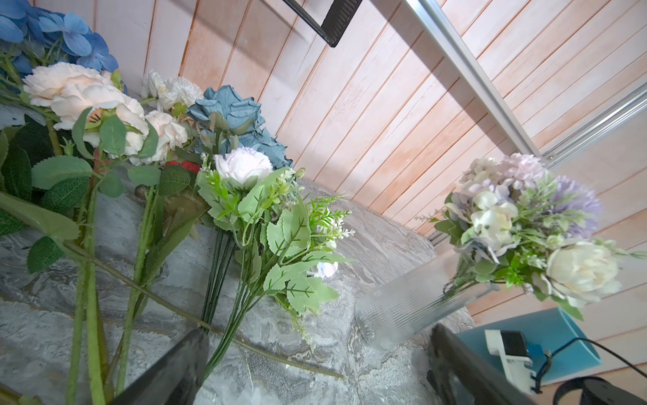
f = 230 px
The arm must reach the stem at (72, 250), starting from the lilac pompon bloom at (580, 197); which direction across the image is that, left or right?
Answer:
Left.
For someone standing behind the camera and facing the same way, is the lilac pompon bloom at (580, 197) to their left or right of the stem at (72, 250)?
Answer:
Right.
